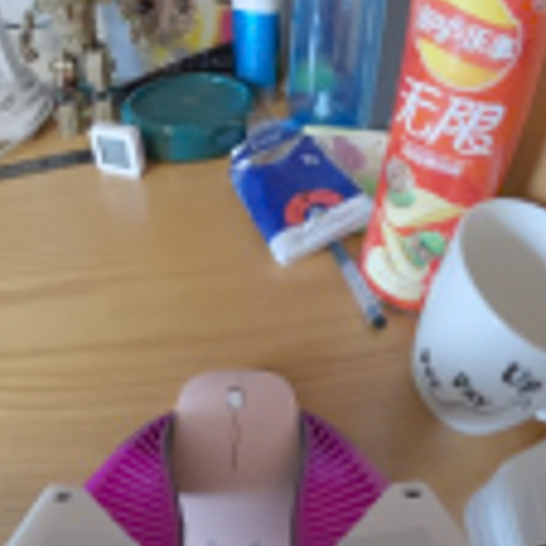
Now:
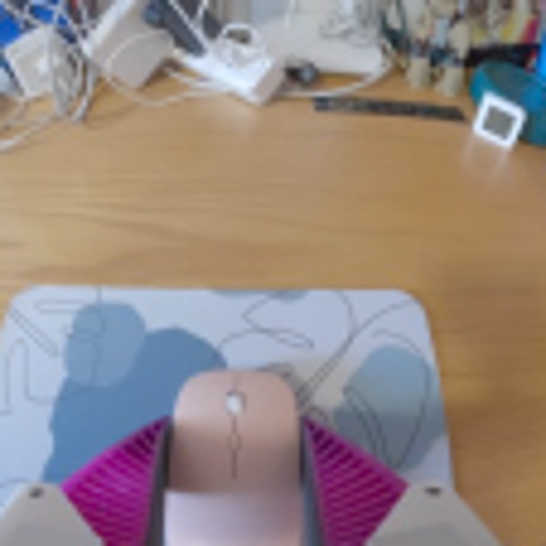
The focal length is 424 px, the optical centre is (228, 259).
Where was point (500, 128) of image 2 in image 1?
[118, 157]
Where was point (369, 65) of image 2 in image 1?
[15, 128]
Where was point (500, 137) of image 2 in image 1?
[123, 167]
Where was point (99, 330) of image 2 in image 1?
out of view
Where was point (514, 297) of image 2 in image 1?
[27, 358]
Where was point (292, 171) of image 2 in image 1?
out of view
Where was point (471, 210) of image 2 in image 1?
[30, 264]
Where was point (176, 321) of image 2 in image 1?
out of view
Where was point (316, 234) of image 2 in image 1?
out of view
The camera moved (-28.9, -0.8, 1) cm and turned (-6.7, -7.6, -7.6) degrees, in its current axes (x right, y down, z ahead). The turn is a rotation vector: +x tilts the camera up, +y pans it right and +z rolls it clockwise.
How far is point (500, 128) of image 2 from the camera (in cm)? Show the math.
Match in image 1: (118, 157)
Lens distortion: too large to triangulate
Depth by eye ≈ 32.5 cm
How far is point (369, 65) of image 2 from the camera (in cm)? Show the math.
Match in image 1: (15, 128)
Lens distortion: too large to triangulate
Depth by eye ≈ 38.2 cm
